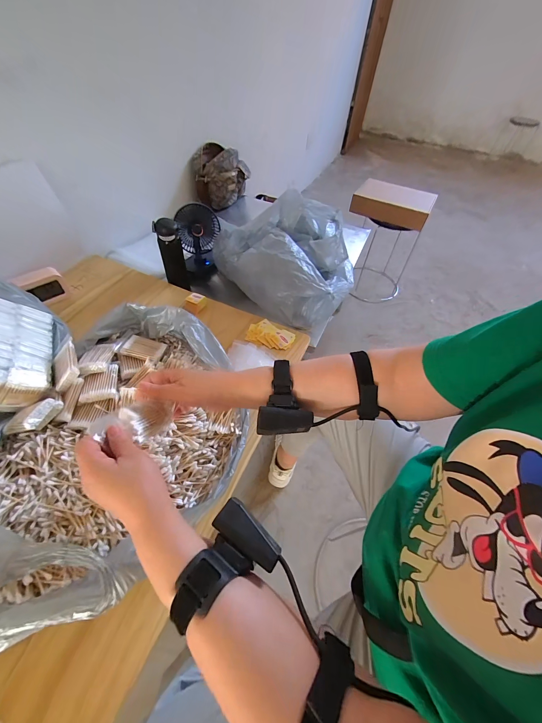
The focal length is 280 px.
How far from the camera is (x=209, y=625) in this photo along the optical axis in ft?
0.724

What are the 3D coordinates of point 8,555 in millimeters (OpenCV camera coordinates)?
(-279, 206, 295)

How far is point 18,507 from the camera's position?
15.45 inches

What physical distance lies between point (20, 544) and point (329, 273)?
94.5cm

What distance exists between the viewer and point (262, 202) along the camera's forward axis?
1416mm

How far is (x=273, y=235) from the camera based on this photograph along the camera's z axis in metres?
0.790

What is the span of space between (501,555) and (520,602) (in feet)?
0.097

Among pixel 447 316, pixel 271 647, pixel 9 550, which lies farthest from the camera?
pixel 447 316

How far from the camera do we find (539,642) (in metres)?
0.151

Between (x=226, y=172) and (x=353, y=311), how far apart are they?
0.939 m

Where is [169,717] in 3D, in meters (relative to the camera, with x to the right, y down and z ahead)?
(-0.137, 0.481, 0.375)

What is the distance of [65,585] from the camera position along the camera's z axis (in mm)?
347

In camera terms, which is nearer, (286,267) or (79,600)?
(79,600)

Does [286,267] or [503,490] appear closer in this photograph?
[503,490]

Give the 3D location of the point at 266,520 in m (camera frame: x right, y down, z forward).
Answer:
(-0.016, 0.518, 0.903)

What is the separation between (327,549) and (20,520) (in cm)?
78.9

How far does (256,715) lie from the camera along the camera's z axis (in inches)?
7.34

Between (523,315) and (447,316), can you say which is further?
(447,316)

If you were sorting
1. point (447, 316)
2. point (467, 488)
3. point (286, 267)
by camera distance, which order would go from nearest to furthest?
point (467, 488)
point (286, 267)
point (447, 316)

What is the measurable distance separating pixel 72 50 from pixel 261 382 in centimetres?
112.1

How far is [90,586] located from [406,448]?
0.519m

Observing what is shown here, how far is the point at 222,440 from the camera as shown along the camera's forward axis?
0.515m

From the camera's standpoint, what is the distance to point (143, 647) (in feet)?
1.239
